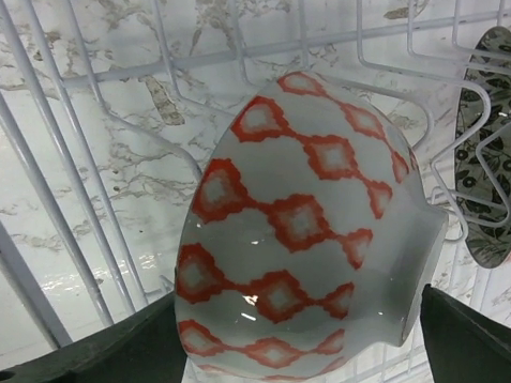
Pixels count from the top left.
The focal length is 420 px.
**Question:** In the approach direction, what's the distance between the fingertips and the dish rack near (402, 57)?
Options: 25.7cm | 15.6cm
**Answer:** 15.6cm

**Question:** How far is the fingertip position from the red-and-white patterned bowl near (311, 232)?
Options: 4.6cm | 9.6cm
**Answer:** 4.6cm

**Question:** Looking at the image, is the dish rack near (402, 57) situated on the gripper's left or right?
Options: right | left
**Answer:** right

